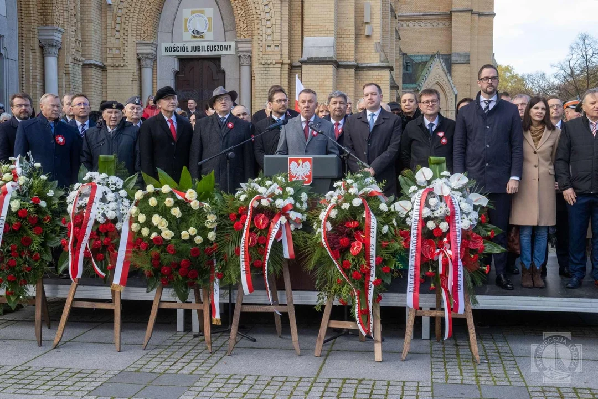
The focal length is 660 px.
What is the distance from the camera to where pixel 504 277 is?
21.5 feet

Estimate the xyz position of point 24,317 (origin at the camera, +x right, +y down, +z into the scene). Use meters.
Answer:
(-3.01, 1.29, 7.27)

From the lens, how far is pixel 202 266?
590 centimetres

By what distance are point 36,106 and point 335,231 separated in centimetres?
1388

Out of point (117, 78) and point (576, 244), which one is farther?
point (117, 78)

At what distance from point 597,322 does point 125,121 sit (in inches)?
231

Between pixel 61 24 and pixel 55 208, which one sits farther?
pixel 61 24

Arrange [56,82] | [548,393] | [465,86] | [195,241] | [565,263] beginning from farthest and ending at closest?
[465,86], [56,82], [565,263], [195,241], [548,393]

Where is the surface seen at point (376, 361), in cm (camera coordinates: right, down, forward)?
(65, 135, 555)

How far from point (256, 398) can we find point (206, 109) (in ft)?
22.3

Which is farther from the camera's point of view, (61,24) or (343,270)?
(61,24)

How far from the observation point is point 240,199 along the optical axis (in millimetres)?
5793

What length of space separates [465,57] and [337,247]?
3357 cm

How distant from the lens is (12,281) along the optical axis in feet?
20.5

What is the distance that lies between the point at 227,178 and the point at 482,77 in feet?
9.04

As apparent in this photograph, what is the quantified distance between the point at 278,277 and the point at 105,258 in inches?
65.0

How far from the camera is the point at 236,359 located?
5.69 meters

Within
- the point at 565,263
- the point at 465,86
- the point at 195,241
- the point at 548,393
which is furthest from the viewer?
the point at 465,86

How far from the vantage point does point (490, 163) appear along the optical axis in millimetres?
6605

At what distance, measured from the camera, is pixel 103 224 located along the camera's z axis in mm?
6152

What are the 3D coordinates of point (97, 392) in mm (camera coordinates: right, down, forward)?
(-1448, 1385, 4770)

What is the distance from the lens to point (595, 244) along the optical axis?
6.65m

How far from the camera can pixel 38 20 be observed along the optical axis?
55.7 feet
